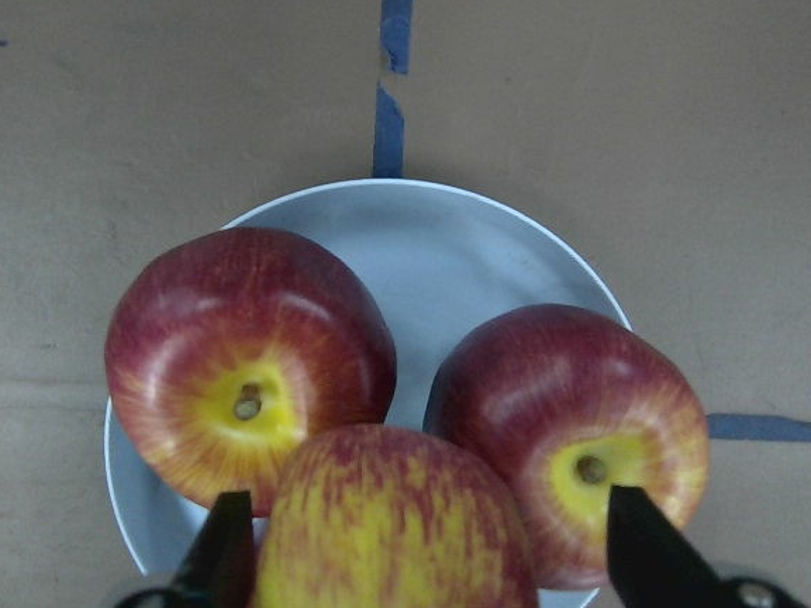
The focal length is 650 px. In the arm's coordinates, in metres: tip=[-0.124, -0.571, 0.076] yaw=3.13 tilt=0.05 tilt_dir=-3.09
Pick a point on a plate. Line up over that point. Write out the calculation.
Plate: at (447, 259)
Going straight down, the gripper lands at: (405, 422)
Gap right in the picture: about 0.014 m
Gap up in the picture: about 0.056 m
Picture right, in the arm's axes = (cos(yaw), sin(yaw)) = (cos(3.13), sin(3.13)) = (-1.000, 0.012)
Picture up, in the arm's axes = (-sin(yaw), cos(yaw)) = (-0.012, -1.000)
Move = gap right * picture right + gap up * picture up = 0.014 * (-1.000, 0.012) + 0.056 * (-0.012, -1.000) = (-0.015, -0.056) m
New position = tip + move = (-0.124, -0.571) + (-0.015, -0.056) = (-0.139, -0.627) m
Distance to move = sqrt((-0.015)^2 + (-0.056)^2) = 0.058 m
Lined up before the move (within 0.02 m)? 0.058 >= 0.02, so no
